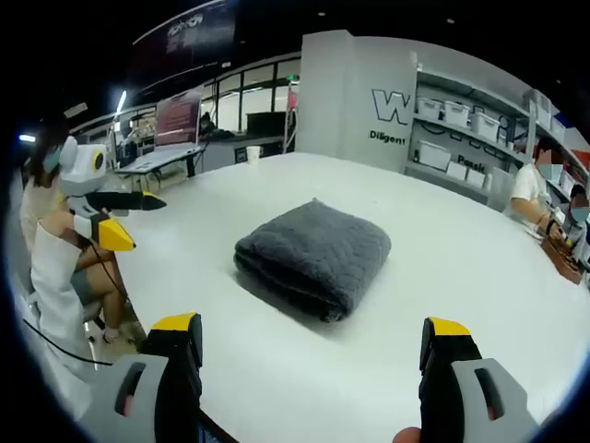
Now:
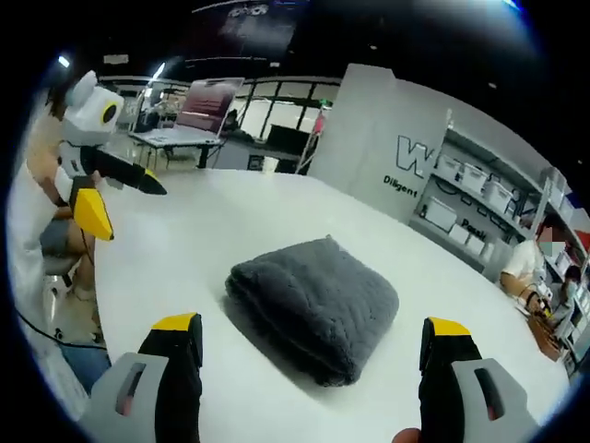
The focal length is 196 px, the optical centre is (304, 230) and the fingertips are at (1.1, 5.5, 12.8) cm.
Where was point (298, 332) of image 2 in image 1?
[293, 278]
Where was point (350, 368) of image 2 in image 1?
[342, 299]
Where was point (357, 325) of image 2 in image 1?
[340, 261]
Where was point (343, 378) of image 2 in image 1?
[340, 310]
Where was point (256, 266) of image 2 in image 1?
[252, 238]
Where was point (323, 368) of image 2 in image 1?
[321, 304]
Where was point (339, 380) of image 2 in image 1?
[337, 313]
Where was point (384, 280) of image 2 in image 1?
[369, 222]
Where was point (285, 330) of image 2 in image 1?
[284, 281]
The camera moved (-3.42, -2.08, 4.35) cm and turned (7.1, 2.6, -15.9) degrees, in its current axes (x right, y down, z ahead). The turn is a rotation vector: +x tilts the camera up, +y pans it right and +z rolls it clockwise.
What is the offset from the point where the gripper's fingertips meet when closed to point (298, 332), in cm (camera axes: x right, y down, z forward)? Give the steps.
In image 1: (293, 278)
Lens distortion: too large to triangulate
Depth ~ 16.2 cm
Right of the camera ~ -0.6 cm
Down from the camera ~ 9.4 cm
From the fingertips = (right, down, depth) - fingertips = (-0.6, 9.4, 16.2) - (1.1, 5.5, 12.8) = (-1.7, 3.9, 3.4) cm
If I closed now, would that point be between the fingertips? no
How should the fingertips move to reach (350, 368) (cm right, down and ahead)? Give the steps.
In image 1: (342, 299)
Lens distortion: too large to triangulate
Depth ~ 13.5 cm
Right of the camera ~ 4.0 cm
Down from the camera ~ 12.0 cm
From the fingertips = (right, down, depth) - fingertips = (4.0, 12.0, 13.5) - (1.1, 5.5, 12.8) = (2.9, 6.5, 0.7) cm
If I closed now, would that point be between the fingertips? no
